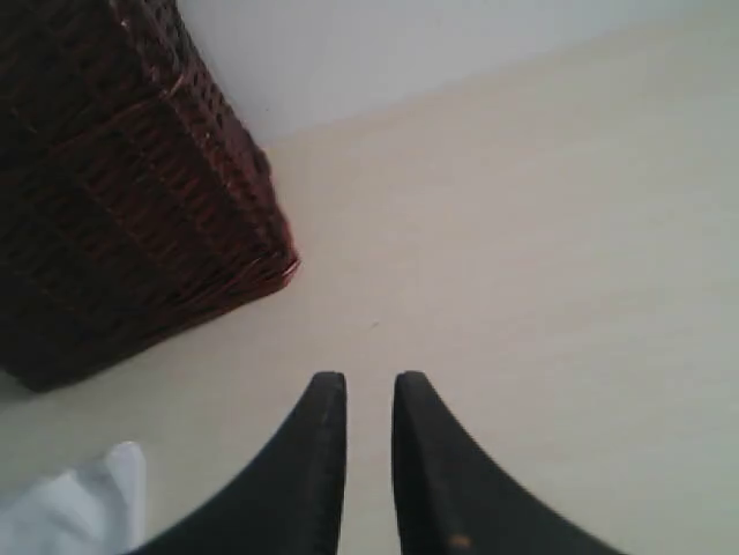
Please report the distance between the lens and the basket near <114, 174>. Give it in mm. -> About 388 millimetres.
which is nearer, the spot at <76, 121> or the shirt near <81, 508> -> The spot at <76, 121>.
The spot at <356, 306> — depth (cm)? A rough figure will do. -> About 47 centimetres.
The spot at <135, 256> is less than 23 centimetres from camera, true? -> Nope.
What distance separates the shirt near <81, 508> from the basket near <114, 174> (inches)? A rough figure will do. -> About 10 inches.
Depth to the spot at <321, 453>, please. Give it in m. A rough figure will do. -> About 0.08 metres.
